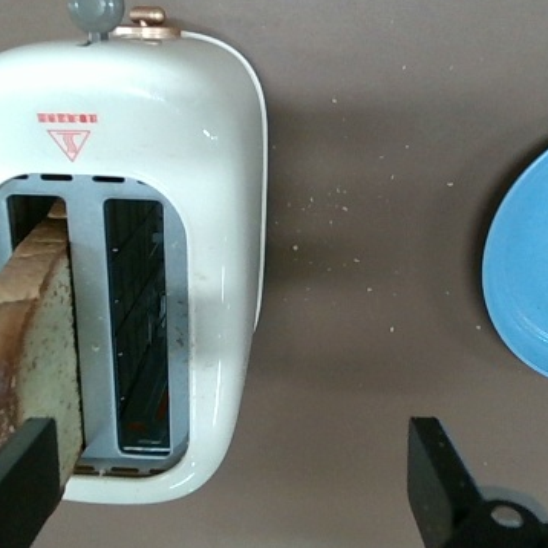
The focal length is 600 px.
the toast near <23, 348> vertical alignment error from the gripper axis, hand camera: Up: 0.7 centimeters.
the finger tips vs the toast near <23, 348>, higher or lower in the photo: Lower.
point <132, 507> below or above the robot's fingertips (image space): Below.
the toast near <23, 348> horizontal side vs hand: Left.
